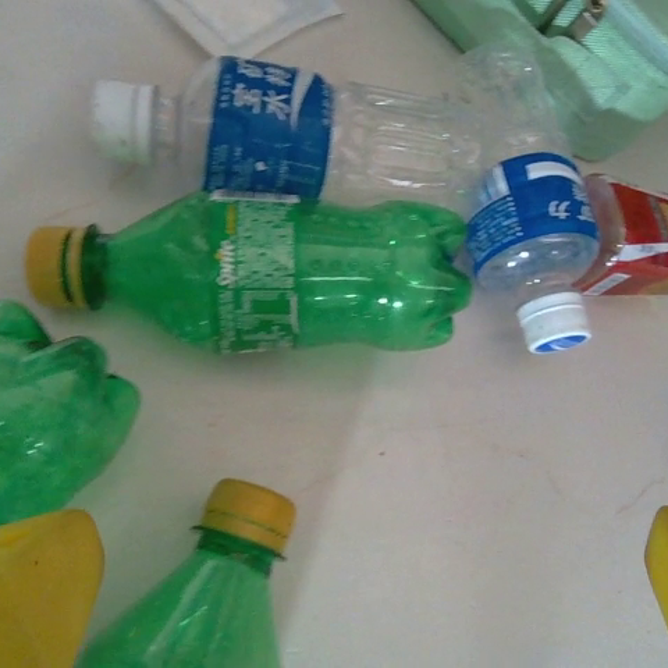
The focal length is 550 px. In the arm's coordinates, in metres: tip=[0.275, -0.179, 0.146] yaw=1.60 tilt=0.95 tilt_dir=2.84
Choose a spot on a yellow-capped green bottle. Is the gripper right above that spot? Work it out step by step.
Yellow-capped green bottle: at (210, 599)
Where the gripper would land: (256, 557)
Gap right in the picture: about -0.013 m
Gap up in the picture: about -0.011 m
Picture right, in the arm's axes = (cos(yaw), sin(yaw)) = (cos(1.60), sin(1.60)) = (-0.029, 1.000)
Picture up, in the arm's axes = (-sin(yaw), cos(yaw)) = (-1.000, -0.029)
Move = gap right * picture right + gap up * picture up = -0.013 * (-0.029, 1.000) + (-0.011) * (-1.000, -0.029) = (0.011, -0.013) m
Goal = tip + move = (0.275, -0.179) + (0.011, -0.013) = (0.286, -0.192) m
Length of the move = sqrt(0.011^2 + (-0.013)^2) = 0.017 m
Lined up (within 0.02 m)? 0.017 < 0.02, so yes
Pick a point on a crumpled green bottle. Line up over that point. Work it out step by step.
Crumpled green bottle: at (2, 418)
Where the gripper would land: (256, 557)
Gap right in the picture: about -0.074 m
Gap up in the picture: about 0.034 m
Picture right, in the arm's axes = (cos(yaw), sin(yaw)) = (cos(1.60), sin(1.60)) = (-0.029, 1.000)
Picture up, in the arm's axes = (-sin(yaw), cos(yaw)) = (-1.000, -0.029)
Move = gap right * picture right + gap up * picture up = -0.074 * (-0.029, 1.000) + 0.034 * (-1.000, -0.029) = (-0.032, -0.075) m
Goal = tip + move = (0.275, -0.179) + (-0.032, -0.075) = (0.243, -0.254) m
Length of the move = sqrt((-0.032)^2 + (-0.075)^2) = 0.082 m
Lined up before the move (within 0.02 m)? 0.082 >= 0.02, so no
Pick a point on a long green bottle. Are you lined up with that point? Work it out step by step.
Long green bottle: at (294, 272)
Where the gripper would land: (256, 557)
Gap right in the picture: about 0.002 m
Gap up in the picture: about 0.091 m
Picture right, in the arm's axes = (cos(yaw), sin(yaw)) = (cos(1.60), sin(1.60)) = (-0.029, 1.000)
Picture up, in the arm's axes = (-sin(yaw), cos(yaw)) = (-1.000, -0.029)
Move = gap right * picture right + gap up * picture up = 0.002 * (-0.029, 1.000) + 0.091 * (-1.000, -0.029) = (-0.091, -0.001) m
Goal = tip + move = (0.275, -0.179) + (-0.091, -0.001) = (0.184, -0.180) m
Length of the move = sqrt((-0.091)^2 + (-0.001)^2) = 0.091 m
Lined up (within 0.02 m)? 0.091 >= 0.02, so no
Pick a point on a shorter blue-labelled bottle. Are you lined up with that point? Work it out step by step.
Shorter blue-labelled bottle: at (530, 230)
Where the gripper would land: (256, 557)
Gap right in the picture: about 0.111 m
Gap up in the picture: about 0.139 m
Picture right, in the arm's axes = (cos(yaw), sin(yaw)) = (cos(1.60), sin(1.60)) = (-0.029, 1.000)
Picture up, in the arm's axes = (-sin(yaw), cos(yaw)) = (-1.000, -0.029)
Move = gap right * picture right + gap up * picture up = 0.111 * (-0.029, 1.000) + 0.139 * (-1.000, -0.029) = (-0.142, 0.107) m
Goal = tip + move = (0.275, -0.179) + (-0.142, 0.107) = (0.133, -0.072) m
Length of the move = sqrt((-0.142)^2 + 0.107^2) = 0.178 m
Lined up (within 0.02 m)? 0.178 >= 0.02, so no
